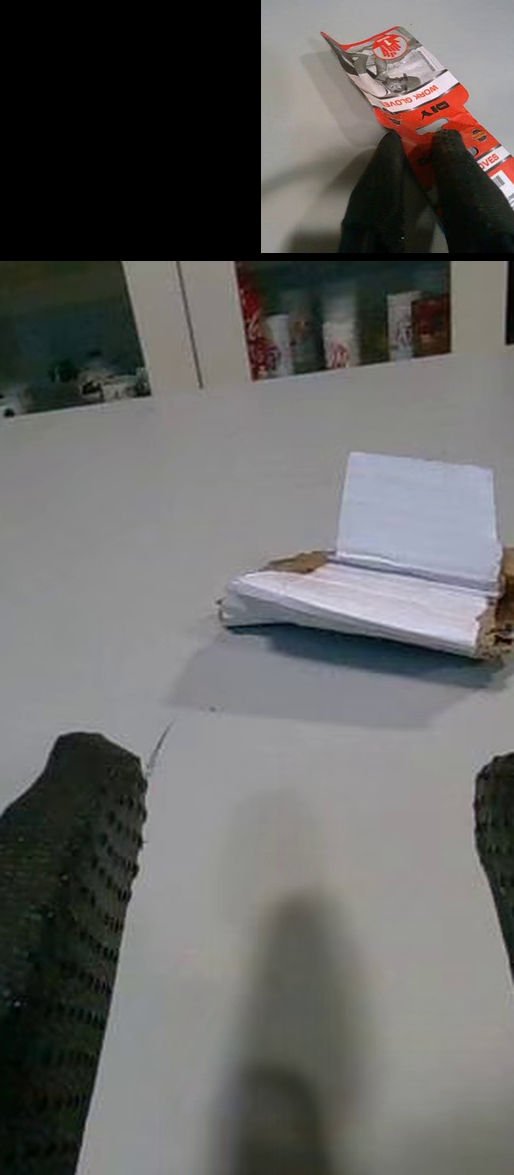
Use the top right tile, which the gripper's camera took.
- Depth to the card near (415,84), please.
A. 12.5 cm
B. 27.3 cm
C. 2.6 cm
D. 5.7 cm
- A.
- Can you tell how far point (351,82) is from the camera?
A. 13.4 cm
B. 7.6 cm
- A.
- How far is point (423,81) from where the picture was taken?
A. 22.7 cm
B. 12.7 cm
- B.
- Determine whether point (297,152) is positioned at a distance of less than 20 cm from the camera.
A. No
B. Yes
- B.
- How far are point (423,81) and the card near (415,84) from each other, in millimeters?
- 6 mm
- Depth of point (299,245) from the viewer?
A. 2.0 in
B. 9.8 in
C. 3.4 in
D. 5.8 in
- C.
